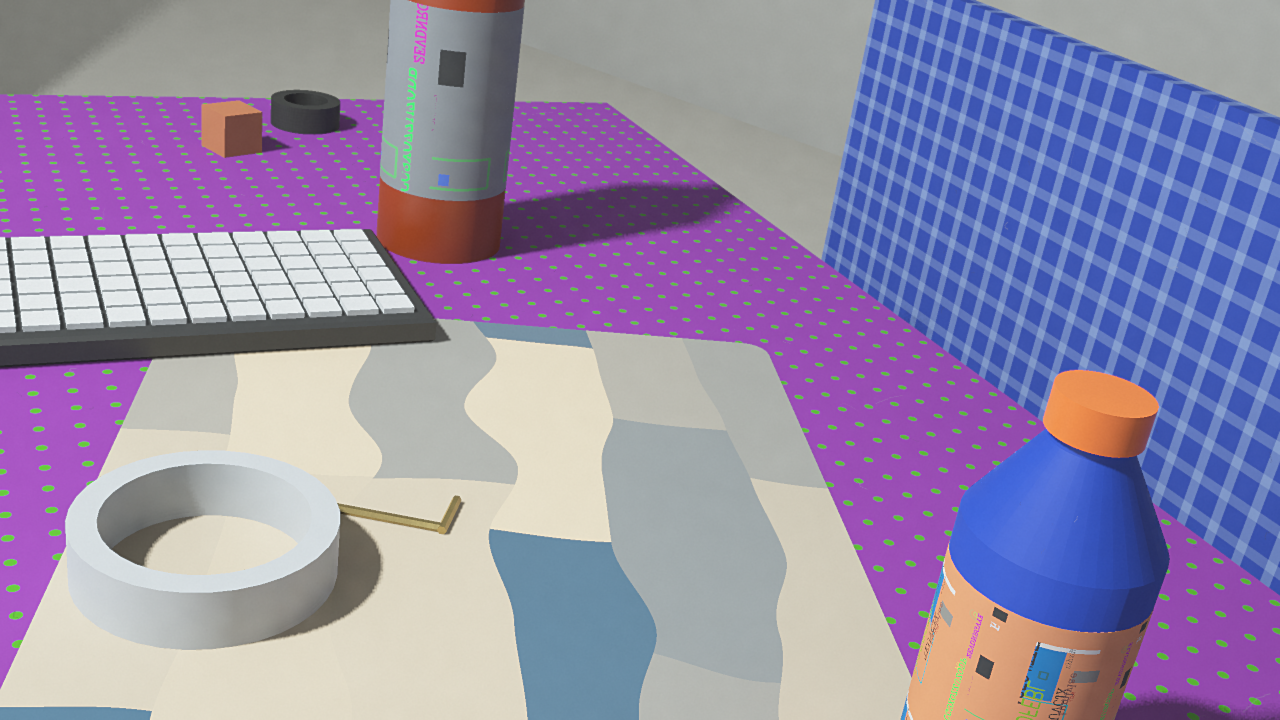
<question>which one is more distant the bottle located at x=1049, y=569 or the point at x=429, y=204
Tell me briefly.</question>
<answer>Farther: the point at x=429, y=204</answer>
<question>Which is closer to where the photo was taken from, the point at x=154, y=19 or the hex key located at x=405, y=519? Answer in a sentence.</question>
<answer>That would be the hex key located at x=405, y=519.</answer>
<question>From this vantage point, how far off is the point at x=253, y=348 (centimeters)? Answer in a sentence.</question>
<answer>I'd say 69.0 centimetres.</answer>
